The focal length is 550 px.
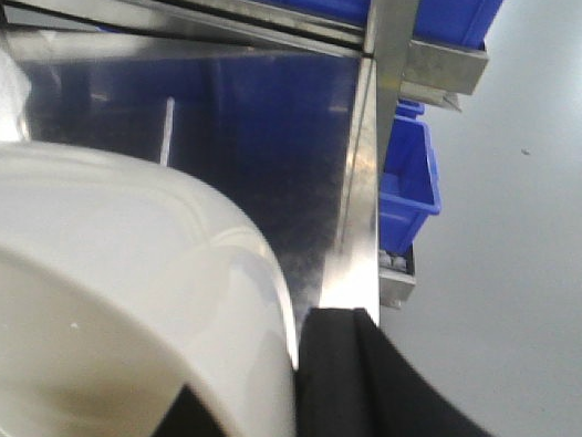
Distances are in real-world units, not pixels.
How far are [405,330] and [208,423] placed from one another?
130.5 cm

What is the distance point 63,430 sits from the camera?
0.483 feet

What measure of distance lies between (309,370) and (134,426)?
0.250 ft

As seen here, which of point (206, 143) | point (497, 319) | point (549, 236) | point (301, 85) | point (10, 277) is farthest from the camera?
point (549, 236)

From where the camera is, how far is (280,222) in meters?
0.505

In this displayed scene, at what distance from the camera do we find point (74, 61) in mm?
696

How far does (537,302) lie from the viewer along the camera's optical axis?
140.7 centimetres

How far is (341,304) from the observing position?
430 mm

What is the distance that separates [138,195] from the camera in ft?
0.352

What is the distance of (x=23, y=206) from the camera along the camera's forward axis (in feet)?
0.297

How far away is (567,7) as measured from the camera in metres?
2.818

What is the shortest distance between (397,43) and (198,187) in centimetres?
68.2

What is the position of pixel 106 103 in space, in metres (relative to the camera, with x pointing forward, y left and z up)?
(0.630, 0.214, 0.134)

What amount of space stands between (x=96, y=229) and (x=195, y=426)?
3.5cm

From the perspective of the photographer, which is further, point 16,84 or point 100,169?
point 16,84

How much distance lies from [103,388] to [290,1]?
2.433 ft

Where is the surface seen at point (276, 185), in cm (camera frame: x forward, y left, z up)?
(54.5, 1.5, 3.3)

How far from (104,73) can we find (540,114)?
1823 millimetres

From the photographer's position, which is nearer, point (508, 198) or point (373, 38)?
point (373, 38)

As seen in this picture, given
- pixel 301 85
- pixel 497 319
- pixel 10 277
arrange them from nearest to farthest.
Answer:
pixel 10 277 → pixel 301 85 → pixel 497 319

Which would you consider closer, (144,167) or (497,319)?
(144,167)

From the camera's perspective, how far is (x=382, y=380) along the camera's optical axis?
8.5 cm

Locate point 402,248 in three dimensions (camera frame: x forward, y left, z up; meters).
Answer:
(1.183, -0.239, -0.064)
